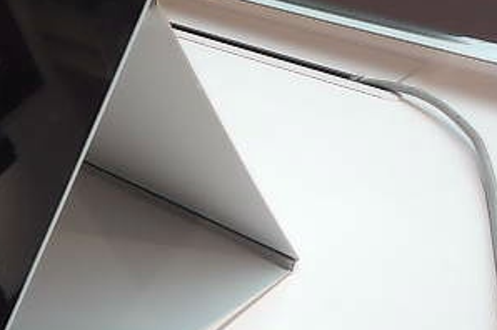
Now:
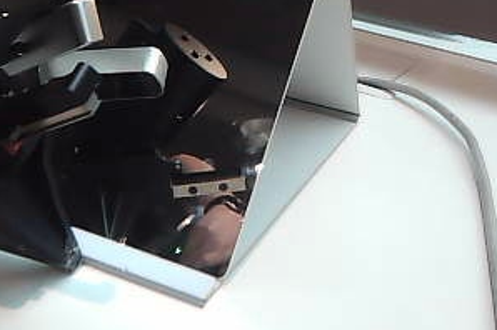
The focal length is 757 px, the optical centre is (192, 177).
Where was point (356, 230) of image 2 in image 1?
[362, 232]
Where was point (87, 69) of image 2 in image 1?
moved
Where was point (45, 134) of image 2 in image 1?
moved
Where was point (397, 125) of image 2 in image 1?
[403, 127]
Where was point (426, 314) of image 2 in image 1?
[432, 315]
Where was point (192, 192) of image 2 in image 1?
moved
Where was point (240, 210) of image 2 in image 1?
moved
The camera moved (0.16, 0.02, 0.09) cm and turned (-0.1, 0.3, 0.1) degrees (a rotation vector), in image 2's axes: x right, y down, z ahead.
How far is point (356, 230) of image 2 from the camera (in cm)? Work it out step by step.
Match in image 1: (362, 232)
Lens distortion: small
With the camera's turn undone = (362, 232) rotated by (0.1, -0.3, -0.1) degrees = (358, 230)
Shift in x = 358 - 356 = 2 px, too small to triangulate
Estimated depth ≈ 44.1 cm
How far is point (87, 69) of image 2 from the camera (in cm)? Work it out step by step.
Match in image 1: it moved, so can't triangulate
Estimated depth ≈ 33.0 cm
